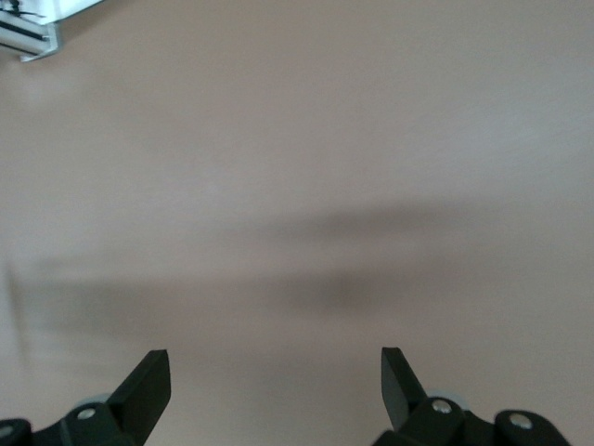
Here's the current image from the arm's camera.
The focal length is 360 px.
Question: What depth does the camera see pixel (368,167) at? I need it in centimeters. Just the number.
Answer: 38.5

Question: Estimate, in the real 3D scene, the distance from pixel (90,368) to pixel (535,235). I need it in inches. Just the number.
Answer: 27.0

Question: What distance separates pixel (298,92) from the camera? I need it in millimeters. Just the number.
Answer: 408

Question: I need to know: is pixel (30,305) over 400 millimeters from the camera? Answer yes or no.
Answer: Yes.

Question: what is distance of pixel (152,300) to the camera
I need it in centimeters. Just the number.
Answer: 53.5

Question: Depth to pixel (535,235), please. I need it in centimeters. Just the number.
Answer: 33.0

